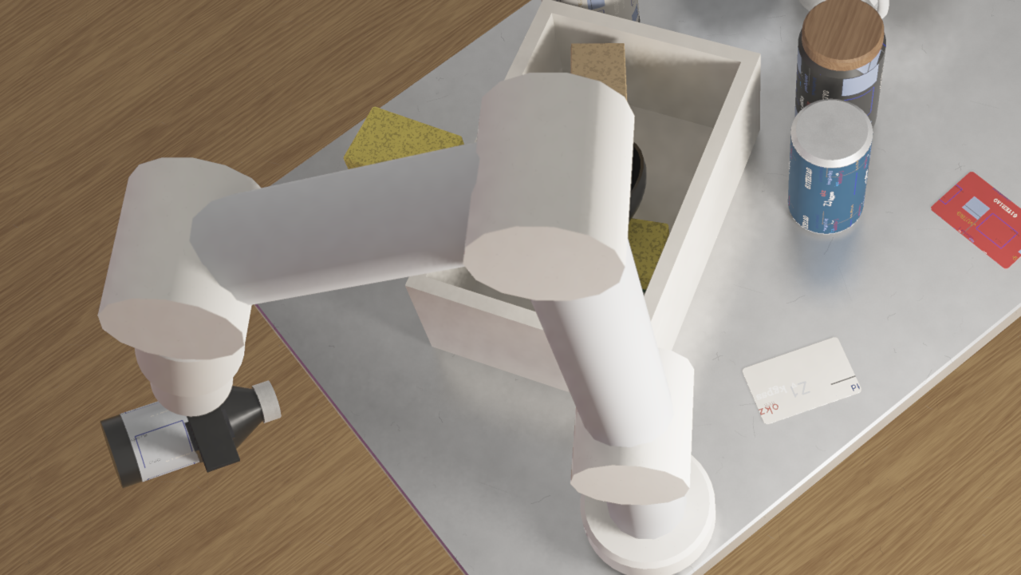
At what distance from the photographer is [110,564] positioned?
2.12 metres

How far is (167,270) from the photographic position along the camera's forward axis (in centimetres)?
83.9

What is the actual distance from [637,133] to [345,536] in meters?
0.89

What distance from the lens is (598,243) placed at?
750 mm

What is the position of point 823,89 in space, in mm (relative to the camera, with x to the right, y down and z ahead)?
(266, -169, 1310)

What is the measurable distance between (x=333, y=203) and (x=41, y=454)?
1540 millimetres

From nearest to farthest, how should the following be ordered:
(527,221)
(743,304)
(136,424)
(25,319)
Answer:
(527,221), (136,424), (743,304), (25,319)

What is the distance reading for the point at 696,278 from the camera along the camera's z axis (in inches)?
52.57

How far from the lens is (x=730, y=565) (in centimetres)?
200.3

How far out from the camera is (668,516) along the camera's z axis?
46.51 inches

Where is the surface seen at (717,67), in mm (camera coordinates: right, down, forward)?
(178, -189, 1326)

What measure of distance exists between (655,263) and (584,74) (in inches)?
6.80

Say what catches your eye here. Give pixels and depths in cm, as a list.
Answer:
- card (983, 218): 133.9 cm

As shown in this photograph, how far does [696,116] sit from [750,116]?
0.239ft

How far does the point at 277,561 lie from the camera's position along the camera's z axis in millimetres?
2091

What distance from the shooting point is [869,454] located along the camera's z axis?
6.703ft

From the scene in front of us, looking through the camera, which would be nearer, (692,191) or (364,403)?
(692,191)

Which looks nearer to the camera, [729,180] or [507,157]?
[507,157]
